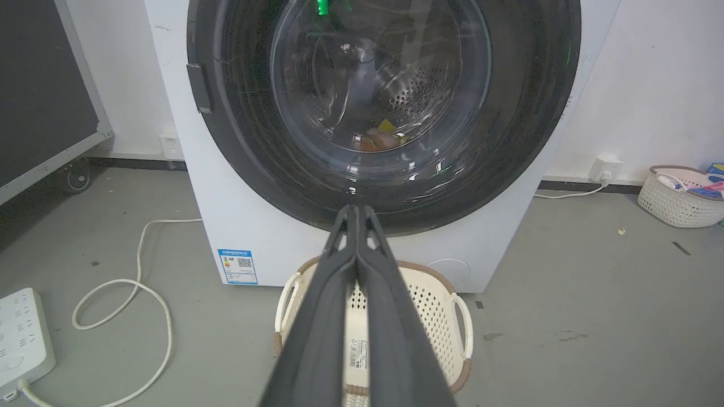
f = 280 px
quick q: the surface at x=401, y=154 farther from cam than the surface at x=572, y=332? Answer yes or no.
No
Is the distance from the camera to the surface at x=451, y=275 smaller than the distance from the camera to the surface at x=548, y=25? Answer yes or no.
No
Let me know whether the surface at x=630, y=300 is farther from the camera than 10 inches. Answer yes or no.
Yes
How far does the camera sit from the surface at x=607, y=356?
22.5 inches
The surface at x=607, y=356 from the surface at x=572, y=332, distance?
3.0 inches
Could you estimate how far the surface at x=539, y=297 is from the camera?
27.5 inches
